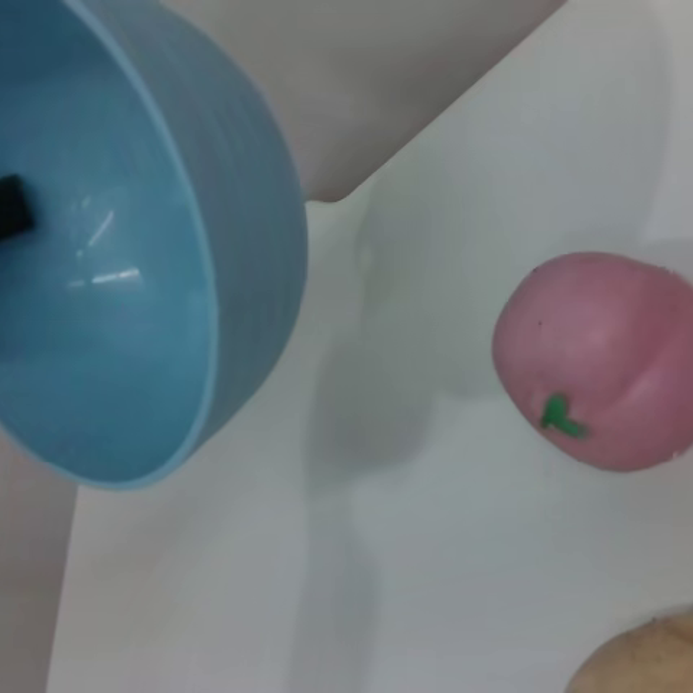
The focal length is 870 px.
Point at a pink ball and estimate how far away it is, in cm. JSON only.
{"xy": [608, 352], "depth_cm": 22.5}
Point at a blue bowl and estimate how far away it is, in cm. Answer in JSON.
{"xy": [114, 331], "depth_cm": 32.4}
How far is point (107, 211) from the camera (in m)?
0.32
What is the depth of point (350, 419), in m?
0.41
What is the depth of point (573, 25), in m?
0.34
